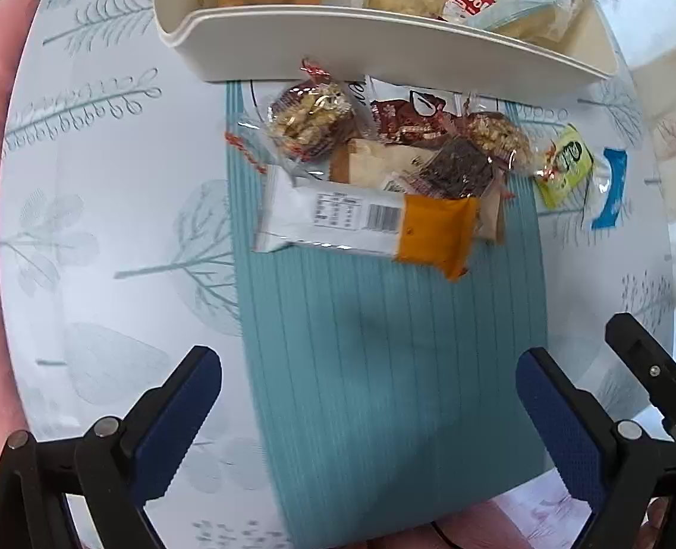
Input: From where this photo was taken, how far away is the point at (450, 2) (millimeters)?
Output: 231 millimeters
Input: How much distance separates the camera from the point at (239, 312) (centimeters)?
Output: 23 centimeters
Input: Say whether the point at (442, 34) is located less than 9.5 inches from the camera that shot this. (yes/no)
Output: Yes
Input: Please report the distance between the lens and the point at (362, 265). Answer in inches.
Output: 9 inches
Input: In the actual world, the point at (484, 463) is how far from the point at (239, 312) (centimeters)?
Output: 22 centimeters
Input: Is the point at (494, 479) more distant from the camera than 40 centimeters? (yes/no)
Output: No
